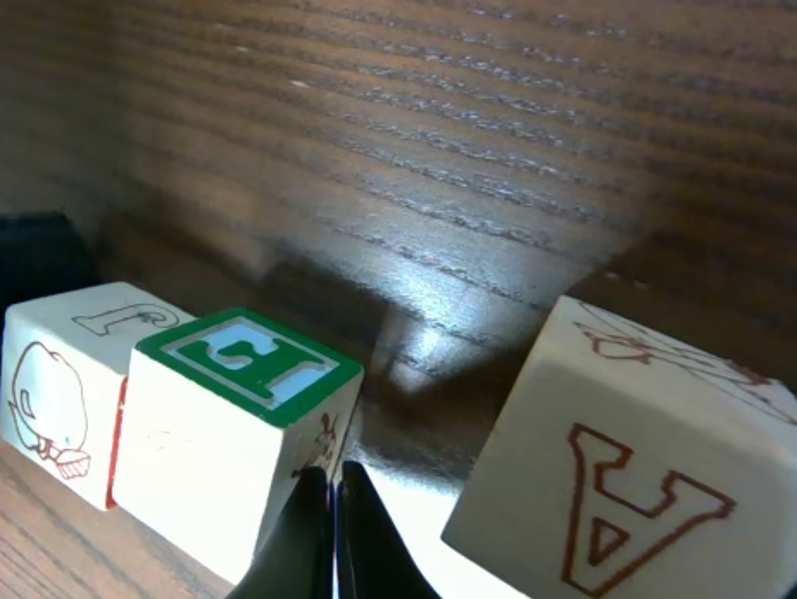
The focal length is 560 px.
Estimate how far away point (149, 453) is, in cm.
9.4
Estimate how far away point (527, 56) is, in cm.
8.1
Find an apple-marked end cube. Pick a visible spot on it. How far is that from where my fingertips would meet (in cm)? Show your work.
Where the fingertips would meet: pixel (323, 513), depth ≈ 9.5 cm
Apple-marked end cube: pixel (75, 330), depth ≈ 10.4 cm
Forward = object depth − fingertip depth = 10.4 − 9.5 = 0.9 cm
Right of the fingertips ≈ -4.6 cm
Down from the fingertips ≈ -3.1 cm
Distance = √(forward² + right² + down²) = √(0.9² + (-4.6)² + (-3.1)²) = 5.6 cm
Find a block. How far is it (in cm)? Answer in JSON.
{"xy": [661, 494], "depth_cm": 5.7}
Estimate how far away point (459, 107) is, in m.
0.087
